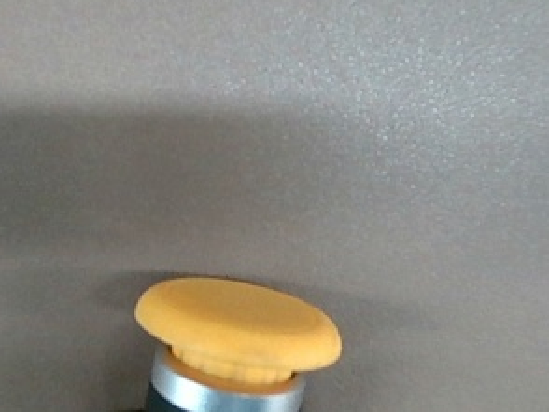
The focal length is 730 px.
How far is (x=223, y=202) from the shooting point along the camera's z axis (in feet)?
0.506

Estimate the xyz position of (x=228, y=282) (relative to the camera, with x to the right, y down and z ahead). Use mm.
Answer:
(-10, 16, 153)

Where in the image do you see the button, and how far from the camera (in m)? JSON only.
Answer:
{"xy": [236, 357], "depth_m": 0.129}

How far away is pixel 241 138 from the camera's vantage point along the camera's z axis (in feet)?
0.503

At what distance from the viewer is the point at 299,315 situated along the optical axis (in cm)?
14.2

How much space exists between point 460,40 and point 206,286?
7.5 centimetres

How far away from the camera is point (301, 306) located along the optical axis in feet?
0.483

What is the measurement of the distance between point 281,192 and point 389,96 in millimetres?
31

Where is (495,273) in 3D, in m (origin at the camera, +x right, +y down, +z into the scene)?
(0.048, 0.015, 0.161)

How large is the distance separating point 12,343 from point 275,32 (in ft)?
0.287

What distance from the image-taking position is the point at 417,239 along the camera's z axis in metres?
0.158

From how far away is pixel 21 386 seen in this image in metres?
0.156

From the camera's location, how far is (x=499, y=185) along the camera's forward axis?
0.520ft

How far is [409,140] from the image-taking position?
6.14 inches
